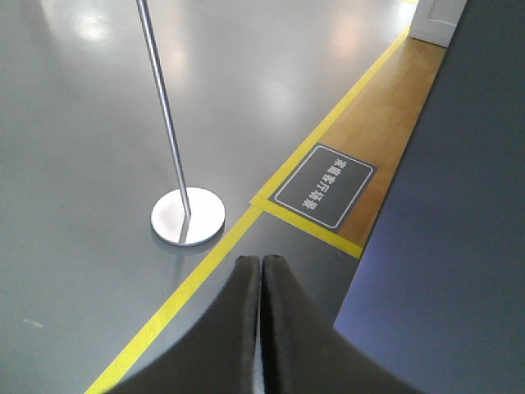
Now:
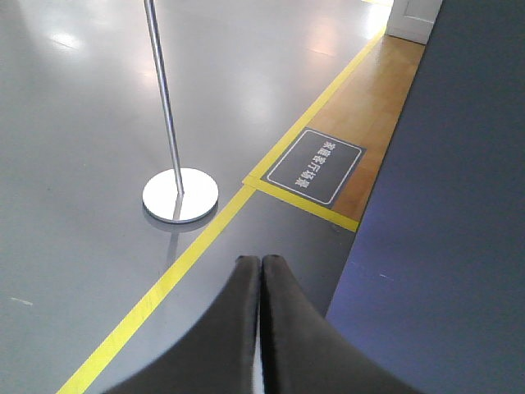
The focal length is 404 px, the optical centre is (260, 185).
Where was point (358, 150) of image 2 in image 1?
[369, 169]
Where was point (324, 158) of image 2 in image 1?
[334, 177]
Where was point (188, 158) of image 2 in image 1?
[196, 177]
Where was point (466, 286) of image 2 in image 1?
[438, 382]
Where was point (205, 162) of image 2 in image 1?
[214, 179]
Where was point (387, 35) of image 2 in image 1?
[410, 38]
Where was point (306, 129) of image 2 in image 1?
[318, 144]
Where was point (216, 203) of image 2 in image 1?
[222, 225]
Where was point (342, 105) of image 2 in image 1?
[356, 118]
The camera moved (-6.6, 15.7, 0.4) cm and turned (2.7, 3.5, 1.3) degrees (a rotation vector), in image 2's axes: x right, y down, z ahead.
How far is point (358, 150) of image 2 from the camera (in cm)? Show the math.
Match in image 1: (369, 169)
Lens distortion: small
Corrected for the turn = (369, 169) rotated by (-2.7, -3.5, -1.3) degrees = (343, 186)
Parallax in y = 186 - 150 = 36 px
Pixels from centre = 186 - 185 = 1 px
Depth = (focal length * move down - pixels from centre * move ahead) / parallax = (404 * 15.7 - 1 * 0.4) / 36 = (6342.8 - 0.4) / 36 = 6342.4 / 36 = 176.2 cm
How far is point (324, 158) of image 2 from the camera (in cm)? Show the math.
Match in image 1: (334, 177)
Lens distortion: small
Corrected for the turn = (334, 177) rotated by (-2.7, -3.5, -1.3) degrees = (309, 195)
Parallax in y = 195 - 158 = 37 px
Pixels from centre = 195 - 185 = 10 px
Depth = (focal length * move down - pixels from centre * move ahead) / parallax = (404 * 15.7 - 10 * 0.4) / 37 = (6342.8 - 4) / 37 = 6338.8 / 37 = 171.3 cm
